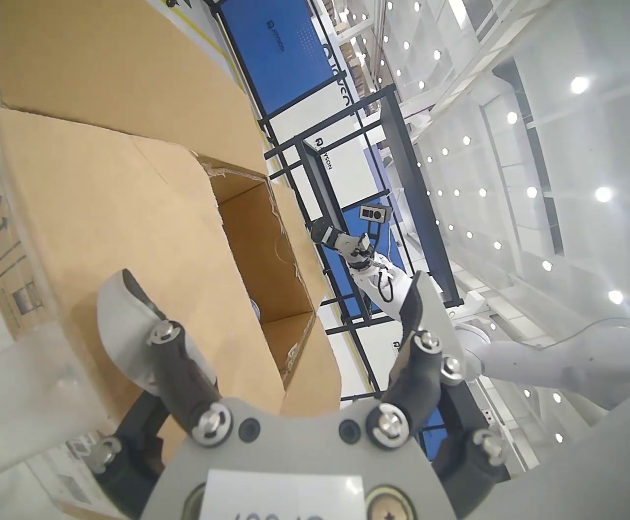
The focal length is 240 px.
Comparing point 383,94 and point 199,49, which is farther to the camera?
point 383,94

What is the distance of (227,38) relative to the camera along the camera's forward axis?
2.75m

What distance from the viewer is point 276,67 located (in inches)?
107.59

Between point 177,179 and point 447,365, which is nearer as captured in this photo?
point 447,365

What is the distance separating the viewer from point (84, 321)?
9.5 cm

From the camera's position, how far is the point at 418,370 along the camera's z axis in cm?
6.8

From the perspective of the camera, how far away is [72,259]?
3.79 inches

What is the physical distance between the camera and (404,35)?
4.85m

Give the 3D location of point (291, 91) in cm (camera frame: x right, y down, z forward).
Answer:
(-12.2, -209.3, 278.5)

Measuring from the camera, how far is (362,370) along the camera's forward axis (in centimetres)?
339.2

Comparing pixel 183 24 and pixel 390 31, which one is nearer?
pixel 183 24

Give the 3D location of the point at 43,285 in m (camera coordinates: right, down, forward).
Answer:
(-0.102, 0.008, 0.086)

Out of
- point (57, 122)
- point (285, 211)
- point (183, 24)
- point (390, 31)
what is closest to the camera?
point (57, 122)

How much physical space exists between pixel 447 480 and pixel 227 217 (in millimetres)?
406

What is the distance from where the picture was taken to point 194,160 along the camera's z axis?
19.7 cm

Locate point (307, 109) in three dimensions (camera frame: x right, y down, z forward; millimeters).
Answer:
(81, -1883, 2810)

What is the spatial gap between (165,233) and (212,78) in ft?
0.71

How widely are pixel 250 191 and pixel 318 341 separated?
0.26 meters

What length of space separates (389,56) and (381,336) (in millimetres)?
6030

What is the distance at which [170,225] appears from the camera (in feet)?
0.50

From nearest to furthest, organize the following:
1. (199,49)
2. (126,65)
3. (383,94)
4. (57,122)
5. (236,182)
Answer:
(57,122) < (126,65) < (199,49) < (236,182) < (383,94)

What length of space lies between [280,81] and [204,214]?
3.39 meters

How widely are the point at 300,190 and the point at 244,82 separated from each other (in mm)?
1495
